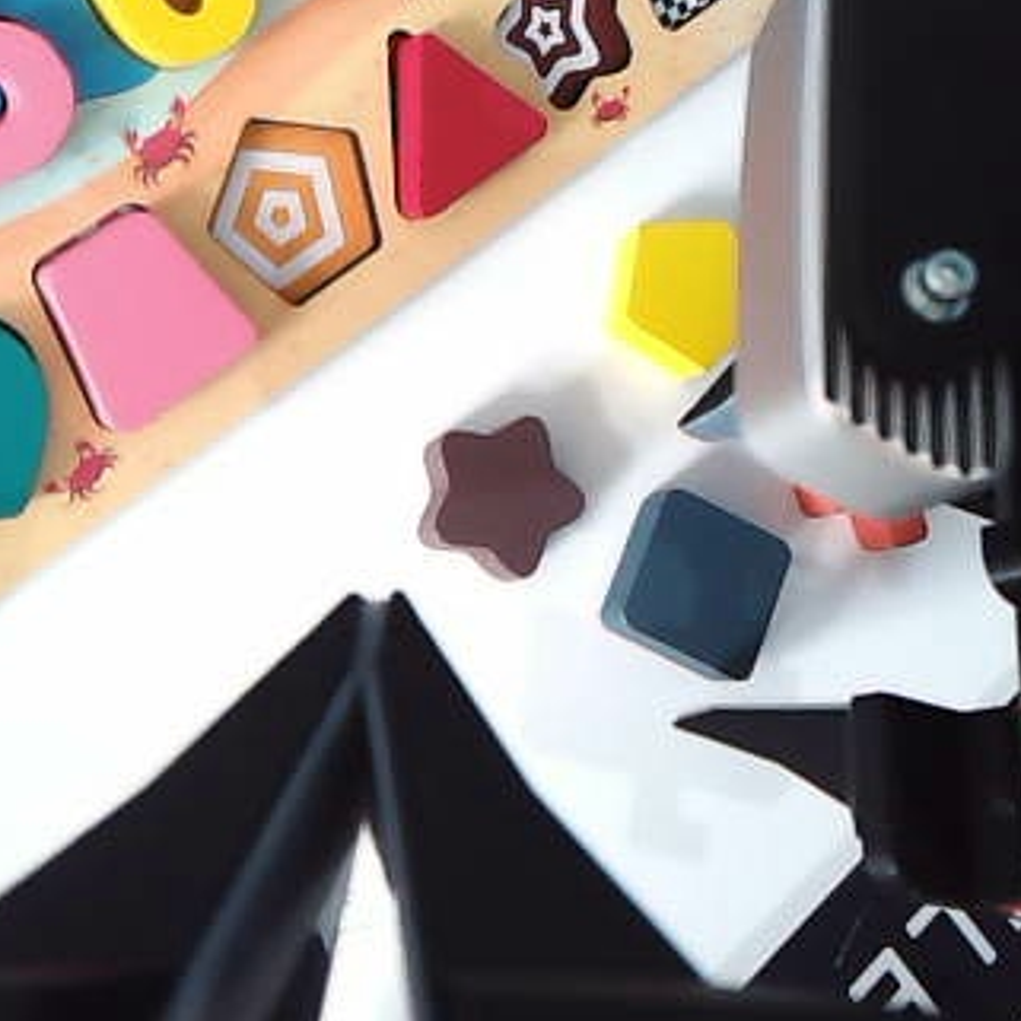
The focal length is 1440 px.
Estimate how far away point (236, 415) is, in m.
0.236
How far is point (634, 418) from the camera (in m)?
0.270
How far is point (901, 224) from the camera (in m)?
0.133
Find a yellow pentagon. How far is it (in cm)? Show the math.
Pixel: (672, 275)
Endpoints: (672, 224), (672, 370)
Apparent size = 370 − 224 = 146 px
Real size ≈ 2.7 cm
Depth = focal length × real size / apparent size = 1440 × 2.7 / 146 = 26.6 cm
